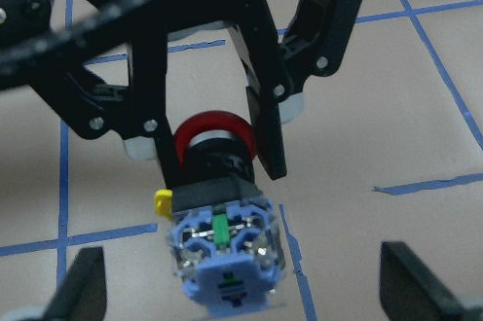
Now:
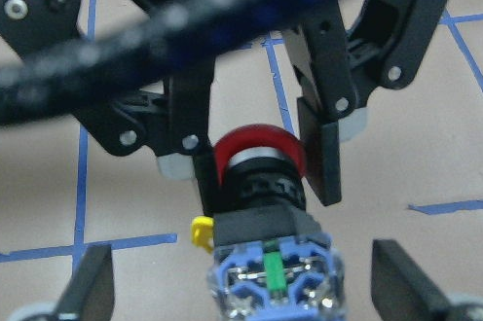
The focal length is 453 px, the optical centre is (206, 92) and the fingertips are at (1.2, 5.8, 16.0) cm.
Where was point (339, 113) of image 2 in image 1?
[277, 97]
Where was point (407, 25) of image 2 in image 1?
[331, 21]
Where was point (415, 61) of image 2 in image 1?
[339, 52]
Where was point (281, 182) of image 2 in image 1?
[231, 158]
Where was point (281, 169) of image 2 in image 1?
[232, 148]
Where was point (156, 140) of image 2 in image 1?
[121, 125]
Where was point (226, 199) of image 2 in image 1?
[185, 176]
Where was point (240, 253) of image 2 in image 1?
[193, 216]
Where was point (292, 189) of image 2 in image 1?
[240, 164]
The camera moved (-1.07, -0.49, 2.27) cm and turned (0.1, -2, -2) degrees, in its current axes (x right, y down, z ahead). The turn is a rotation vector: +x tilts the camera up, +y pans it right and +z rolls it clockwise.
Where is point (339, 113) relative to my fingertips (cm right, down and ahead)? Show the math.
In image 1: (277, 97)
Lens distortion: small
Without the rotation = (277, 97) rotated by (-0.1, 2, 2) degrees = (293, 101)
Disparity in x = 293 - 339 = -46 px
Pixels from centre = 293 - 206 = 87 px
Depth = (focal length · move right - pixels from centre · move ahead) / disparity = (453 · (-1.07) - 87 · 2.27) / (-46) = (-484.71 - 197.49) / (-46) = -682.2 / (-46) = 14.8 cm
Right of the camera = (x - centre x) · depth / focal length = (339 - 206) · 14.8 / 453 = 4.3 cm
Down from the camera = (y - centre y) · depth / focal length = (113 - 92) · 14.8 / 453 = 0.7 cm
Offset = (right, down, depth) - fingertips = (4.3, 0.7, 14.8) - (1.2, 5.8, 16.0) = (3.1, -5.1, -1.2) cm
Would closing now pinch that exact spot? no
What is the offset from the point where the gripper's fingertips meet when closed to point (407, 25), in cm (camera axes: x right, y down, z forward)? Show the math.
In image 1: (331, 21)
Lens distortion: small
Without the rotation = (331, 21) rotated by (-0.1, 2, 2) degrees = (351, 26)
Disparity in x = 351 - 407 = -56 px
Pixels from centre = 351 - 206 = 145 px
Depth = (focal length · move right - pixels from centre · move ahead) / disparity = (453 · (-1.07) - 145 · 2.27) / (-56) = (-484.71 - 329.15) / (-56) = -813.86 / (-56) = 14.5 cm
Right of the camera = (x - centre x) · depth / focal length = (407 - 206) · 14.5 / 453 = 6.4 cm
Down from the camera = (y - centre y) · depth / focal length = (25 - 92) · 14.5 / 453 = -2.1 cm
Offset = (right, down, depth) - fingertips = (6.4, -2.1, 14.5) - (1.2, 5.8, 16.0) = (5.2, -7.9, -1.5) cm
Would closing now pinch that exact spot? no
